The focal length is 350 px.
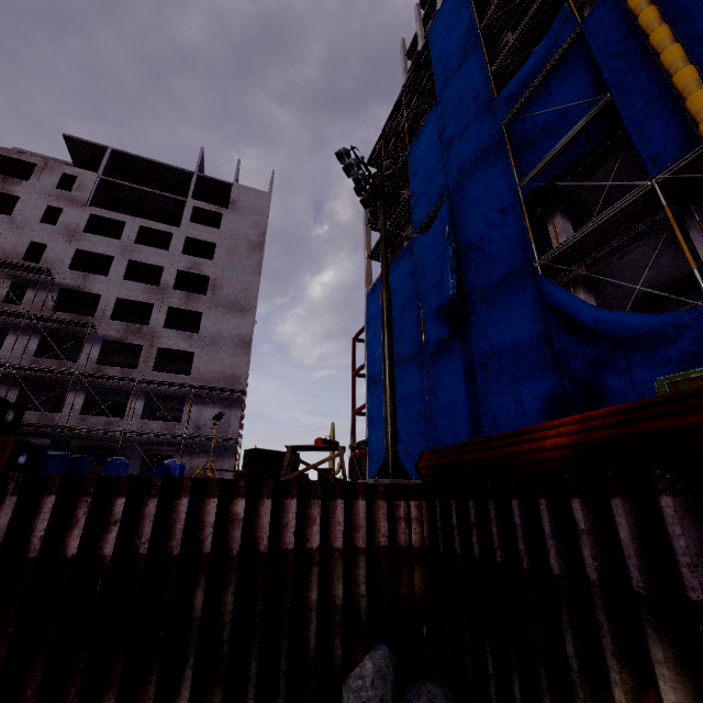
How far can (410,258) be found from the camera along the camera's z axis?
23.3 meters

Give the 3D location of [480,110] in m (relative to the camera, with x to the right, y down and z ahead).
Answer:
(6.71, -12.54, 18.28)

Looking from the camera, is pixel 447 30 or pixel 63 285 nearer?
pixel 447 30

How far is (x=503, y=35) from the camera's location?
20031mm

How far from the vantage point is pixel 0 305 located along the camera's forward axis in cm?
2684

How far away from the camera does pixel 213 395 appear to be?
98.6 ft

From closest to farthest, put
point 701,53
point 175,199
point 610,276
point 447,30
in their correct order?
point 701,53, point 610,276, point 447,30, point 175,199

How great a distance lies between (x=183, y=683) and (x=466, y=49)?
2894 centimetres

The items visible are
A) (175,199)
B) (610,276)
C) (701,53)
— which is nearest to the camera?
(701,53)

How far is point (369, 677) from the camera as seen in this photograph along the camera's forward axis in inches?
224

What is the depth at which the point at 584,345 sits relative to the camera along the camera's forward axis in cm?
1099

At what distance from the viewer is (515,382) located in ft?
43.8

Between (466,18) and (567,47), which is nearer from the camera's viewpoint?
(567,47)

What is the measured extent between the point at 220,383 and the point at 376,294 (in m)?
15.5

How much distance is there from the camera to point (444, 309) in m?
17.7

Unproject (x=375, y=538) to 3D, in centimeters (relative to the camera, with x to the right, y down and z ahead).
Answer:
(50, 397, 745)

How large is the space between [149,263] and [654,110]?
35.2 m

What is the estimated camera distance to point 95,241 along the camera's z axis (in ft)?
103

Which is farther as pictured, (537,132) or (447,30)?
(447,30)

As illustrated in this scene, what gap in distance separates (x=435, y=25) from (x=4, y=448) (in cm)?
3752

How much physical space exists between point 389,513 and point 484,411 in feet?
27.8

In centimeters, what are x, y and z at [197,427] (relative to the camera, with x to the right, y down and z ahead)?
(-1258, 622, 2866)

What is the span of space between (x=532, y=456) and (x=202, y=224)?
42.3m
